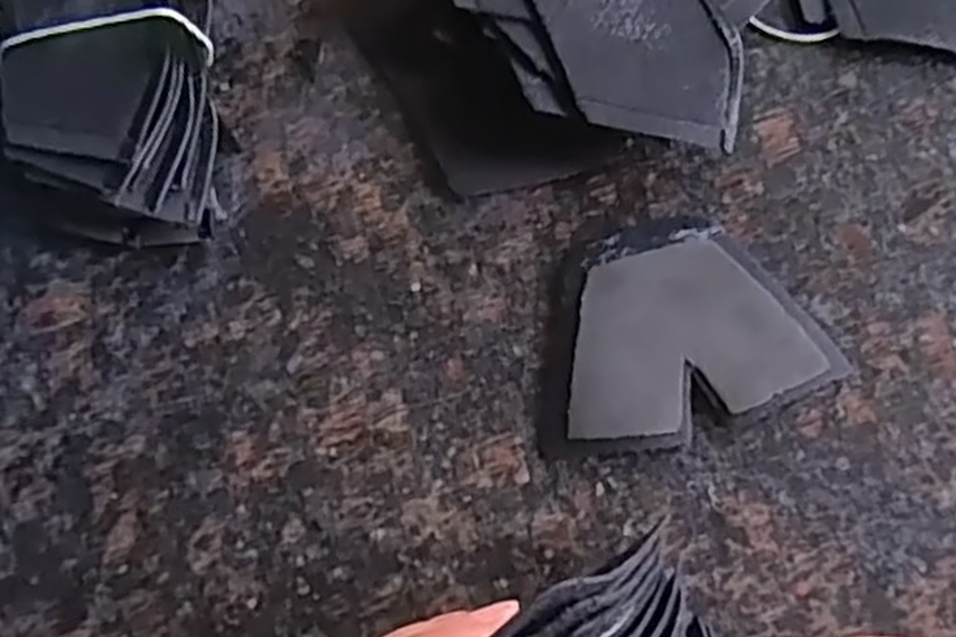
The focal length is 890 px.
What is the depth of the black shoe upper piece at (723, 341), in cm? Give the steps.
Edge pixels: (570, 377), (837, 377)
Physical size ≈ 9.2 cm
Size in the image = 837 − 570 = 267 px
Depth = focal length × physical size / size in the image = 890 × 9.2 / 267 = 30.7 cm
